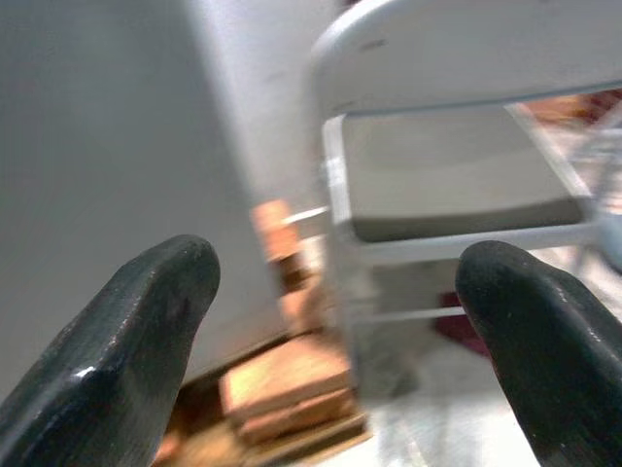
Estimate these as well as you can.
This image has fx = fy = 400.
[INFO] the spot at x=156, y=270 or the spot at x=283, y=59 farther away: the spot at x=283, y=59
[INFO] the spot at x=499, y=320 or the spot at x=387, y=454 farther away: the spot at x=387, y=454
[INFO] the spot at x=275, y=84 or the spot at x=157, y=336 farther away: the spot at x=275, y=84
[INFO] the spot at x=214, y=93 observed depth: 381 millimeters
[INFO] Euclidean distance the spot at x=214, y=93 to the spot at x=157, y=336: 353 millimeters
[INFO] range the spot at x=156, y=270 to the spot at x=283, y=59: 839 millimeters
